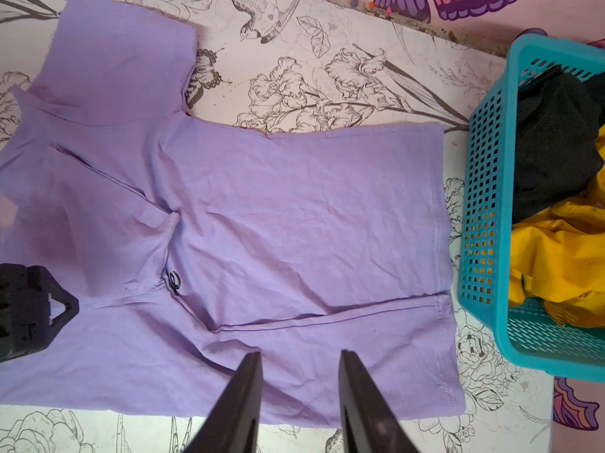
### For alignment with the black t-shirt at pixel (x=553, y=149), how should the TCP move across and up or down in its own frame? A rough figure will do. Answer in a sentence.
To center the black t-shirt at pixel (x=553, y=149) on the tool axis, the gripper moves 29 cm to the right and 3 cm up.

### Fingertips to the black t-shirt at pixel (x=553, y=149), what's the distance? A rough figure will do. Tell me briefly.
38 cm from the fingertips.

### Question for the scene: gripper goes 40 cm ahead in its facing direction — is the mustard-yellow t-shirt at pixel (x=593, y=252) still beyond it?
No.

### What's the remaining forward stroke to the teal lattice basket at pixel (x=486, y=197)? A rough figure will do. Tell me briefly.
Roughly 24 cm.

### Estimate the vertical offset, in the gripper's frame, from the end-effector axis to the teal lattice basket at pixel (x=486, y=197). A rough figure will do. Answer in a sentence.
The up/down offset of the teal lattice basket at pixel (x=486, y=197) from the tool axis, in the gripper's own frame, is 3 cm down.

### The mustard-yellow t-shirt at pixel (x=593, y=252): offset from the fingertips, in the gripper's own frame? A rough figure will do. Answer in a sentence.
It's 31 cm to the right, 6 cm down and 17 cm forward.

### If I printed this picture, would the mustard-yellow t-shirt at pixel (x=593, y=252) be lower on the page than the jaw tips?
No.

